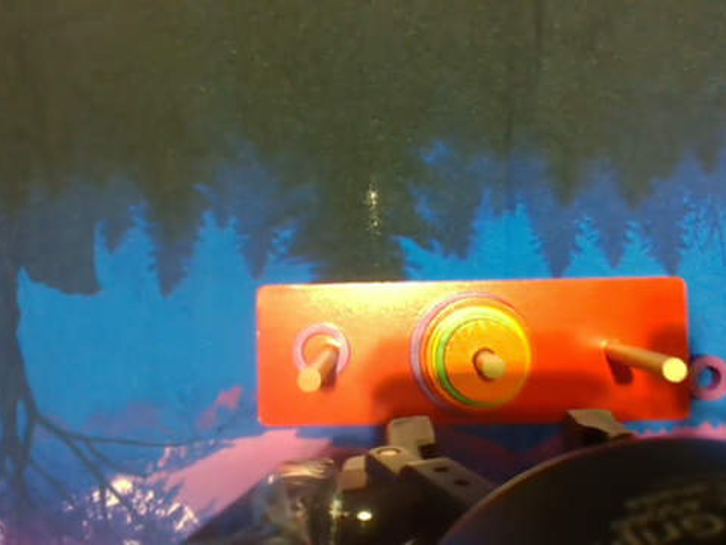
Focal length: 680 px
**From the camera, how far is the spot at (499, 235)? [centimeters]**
29.6

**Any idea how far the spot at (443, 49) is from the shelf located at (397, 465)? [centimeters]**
no shelf visible

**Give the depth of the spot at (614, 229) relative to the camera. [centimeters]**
29.4

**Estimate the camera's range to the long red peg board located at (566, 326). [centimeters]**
28.5

